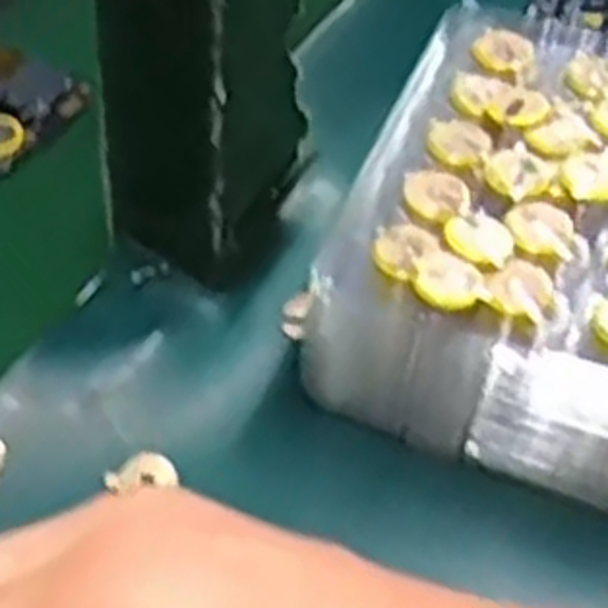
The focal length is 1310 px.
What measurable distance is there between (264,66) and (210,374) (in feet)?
0.33

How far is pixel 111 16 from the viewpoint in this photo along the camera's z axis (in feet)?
1.19

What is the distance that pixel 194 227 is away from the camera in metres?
0.41

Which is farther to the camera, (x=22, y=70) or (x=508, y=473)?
(x=22, y=70)

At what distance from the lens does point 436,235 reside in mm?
374

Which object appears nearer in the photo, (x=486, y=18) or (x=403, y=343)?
(x=403, y=343)

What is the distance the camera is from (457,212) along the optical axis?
0.38 metres

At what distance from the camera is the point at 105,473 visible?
38.7 cm

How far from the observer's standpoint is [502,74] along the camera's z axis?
1.395ft

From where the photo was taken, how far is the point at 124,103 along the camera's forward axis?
1.263ft

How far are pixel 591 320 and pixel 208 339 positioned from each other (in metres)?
0.12

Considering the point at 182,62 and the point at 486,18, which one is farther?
the point at 486,18

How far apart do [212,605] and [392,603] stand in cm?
3.4

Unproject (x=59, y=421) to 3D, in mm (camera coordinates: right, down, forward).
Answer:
(-73, 35, 392)

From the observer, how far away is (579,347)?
35.8cm

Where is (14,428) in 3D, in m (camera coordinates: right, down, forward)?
(-0.085, 0.037, 0.388)

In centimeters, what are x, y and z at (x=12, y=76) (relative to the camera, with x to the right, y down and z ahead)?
(-11.5, -9.0, 51.0)

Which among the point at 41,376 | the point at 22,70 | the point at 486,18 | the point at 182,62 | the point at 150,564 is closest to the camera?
the point at 150,564

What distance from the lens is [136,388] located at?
0.40 metres

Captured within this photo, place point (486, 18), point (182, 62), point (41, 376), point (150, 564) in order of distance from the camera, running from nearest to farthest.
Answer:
point (150, 564)
point (182, 62)
point (41, 376)
point (486, 18)

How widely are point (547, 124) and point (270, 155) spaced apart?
86 millimetres

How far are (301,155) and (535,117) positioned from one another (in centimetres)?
7.4
